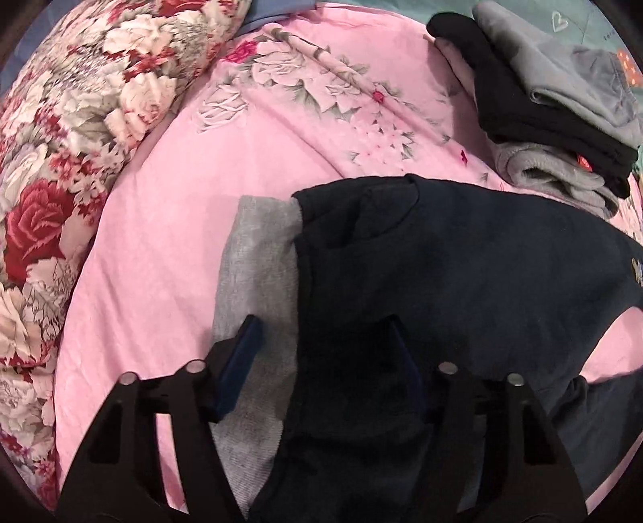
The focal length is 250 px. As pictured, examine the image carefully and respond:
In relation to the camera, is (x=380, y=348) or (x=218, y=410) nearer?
(x=218, y=410)

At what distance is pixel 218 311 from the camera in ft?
0.40

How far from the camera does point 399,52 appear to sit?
22.0 cm

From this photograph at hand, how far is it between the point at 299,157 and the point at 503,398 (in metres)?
0.18

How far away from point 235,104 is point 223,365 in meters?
0.22

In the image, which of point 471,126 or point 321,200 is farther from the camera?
point 471,126

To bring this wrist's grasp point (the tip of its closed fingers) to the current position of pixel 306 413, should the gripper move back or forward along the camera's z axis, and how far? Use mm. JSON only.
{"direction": "back", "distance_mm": 27}

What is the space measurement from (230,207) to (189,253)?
41mm

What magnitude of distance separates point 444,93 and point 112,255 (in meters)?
0.35

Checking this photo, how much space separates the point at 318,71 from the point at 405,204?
0.19 m

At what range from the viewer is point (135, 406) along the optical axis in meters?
0.05

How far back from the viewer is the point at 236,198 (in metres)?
0.16

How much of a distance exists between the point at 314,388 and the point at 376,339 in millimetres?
39

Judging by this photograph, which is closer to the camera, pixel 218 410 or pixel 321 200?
pixel 218 410

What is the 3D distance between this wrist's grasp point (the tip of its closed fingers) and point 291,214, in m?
0.06

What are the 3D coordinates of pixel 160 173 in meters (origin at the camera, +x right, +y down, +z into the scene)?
(-0.134, -0.068, 0.167)

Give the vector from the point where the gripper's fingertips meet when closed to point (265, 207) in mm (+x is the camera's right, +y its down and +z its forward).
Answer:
(-32, -63, 8)

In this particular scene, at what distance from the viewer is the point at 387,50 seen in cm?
22.1

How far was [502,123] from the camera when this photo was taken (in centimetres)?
11.4

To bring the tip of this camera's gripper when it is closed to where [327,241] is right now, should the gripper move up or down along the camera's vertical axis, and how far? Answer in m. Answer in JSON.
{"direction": "up", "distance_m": 0.042}

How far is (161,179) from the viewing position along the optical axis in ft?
0.54

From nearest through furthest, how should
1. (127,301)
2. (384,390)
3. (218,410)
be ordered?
(218,410), (384,390), (127,301)

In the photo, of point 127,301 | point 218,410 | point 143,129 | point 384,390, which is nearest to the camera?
point 218,410

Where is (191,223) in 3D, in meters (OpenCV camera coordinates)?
(-0.089, -0.022, 0.151)

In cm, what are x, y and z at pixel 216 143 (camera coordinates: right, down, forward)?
(-8.6, -9.2, 17.6)

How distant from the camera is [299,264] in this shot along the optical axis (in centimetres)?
12.3

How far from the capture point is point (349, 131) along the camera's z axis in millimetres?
179
